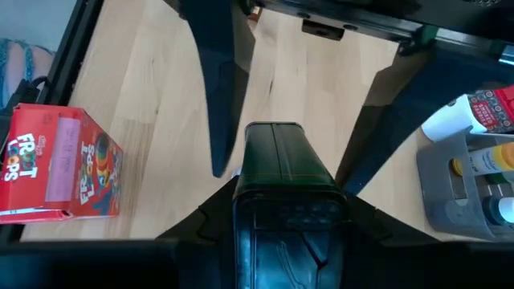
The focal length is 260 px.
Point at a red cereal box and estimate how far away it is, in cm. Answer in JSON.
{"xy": [59, 179], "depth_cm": 16.2}
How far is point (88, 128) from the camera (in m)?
0.193
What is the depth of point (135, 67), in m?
0.324
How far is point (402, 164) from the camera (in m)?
0.380
